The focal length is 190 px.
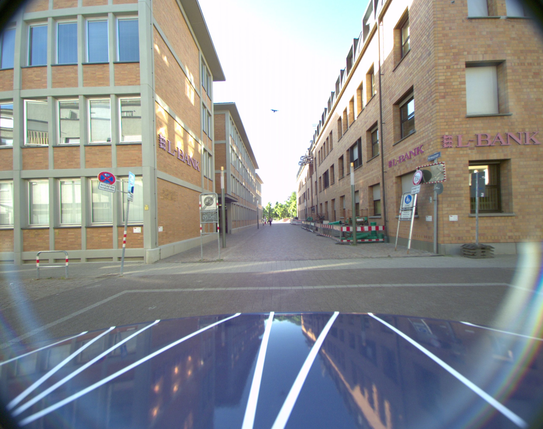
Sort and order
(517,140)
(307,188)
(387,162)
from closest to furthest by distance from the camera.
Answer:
1. (517,140)
2. (387,162)
3. (307,188)

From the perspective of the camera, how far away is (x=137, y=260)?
736cm

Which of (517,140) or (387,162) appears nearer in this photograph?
(517,140)

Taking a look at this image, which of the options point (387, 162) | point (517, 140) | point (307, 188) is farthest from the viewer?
point (307, 188)

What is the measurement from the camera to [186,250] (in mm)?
9873

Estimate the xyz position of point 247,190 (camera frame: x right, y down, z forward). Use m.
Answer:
(-4.25, -4.37, 32.17)

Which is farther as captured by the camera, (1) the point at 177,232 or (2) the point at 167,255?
(1) the point at 177,232

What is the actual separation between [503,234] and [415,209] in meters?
3.14

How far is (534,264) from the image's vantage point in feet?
20.6

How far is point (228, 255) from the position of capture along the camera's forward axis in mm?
9189

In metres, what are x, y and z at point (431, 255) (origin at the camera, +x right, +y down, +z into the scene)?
(6.39, 1.57, 7.68)

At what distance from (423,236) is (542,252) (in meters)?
3.73

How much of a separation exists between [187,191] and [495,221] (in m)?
13.7

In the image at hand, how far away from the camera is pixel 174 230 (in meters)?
9.28

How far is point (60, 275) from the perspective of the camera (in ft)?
21.4

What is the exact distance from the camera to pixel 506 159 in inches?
278

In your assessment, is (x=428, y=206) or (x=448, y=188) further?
(x=428, y=206)

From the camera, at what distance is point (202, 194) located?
12.7 m

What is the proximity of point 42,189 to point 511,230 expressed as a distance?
18220 mm

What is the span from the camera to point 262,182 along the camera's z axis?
2372 inches

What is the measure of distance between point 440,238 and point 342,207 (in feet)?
38.3

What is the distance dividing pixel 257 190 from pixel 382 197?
4194 centimetres

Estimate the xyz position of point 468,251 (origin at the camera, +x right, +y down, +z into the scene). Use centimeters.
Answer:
(688, 122, 669)
